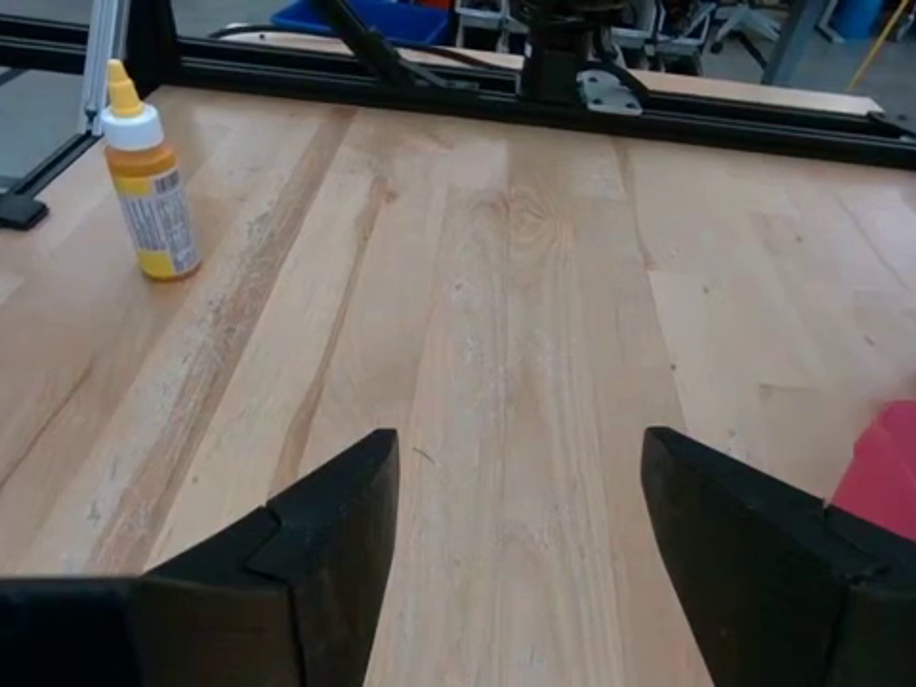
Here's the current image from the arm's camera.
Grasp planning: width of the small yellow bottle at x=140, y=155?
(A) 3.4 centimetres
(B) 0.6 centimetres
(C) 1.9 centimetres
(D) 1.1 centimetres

(A) 3.4 centimetres

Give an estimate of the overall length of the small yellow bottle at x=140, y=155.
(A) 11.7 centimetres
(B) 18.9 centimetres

(A) 11.7 centimetres

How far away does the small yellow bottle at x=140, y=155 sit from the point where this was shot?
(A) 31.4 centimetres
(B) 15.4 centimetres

(A) 31.4 centimetres

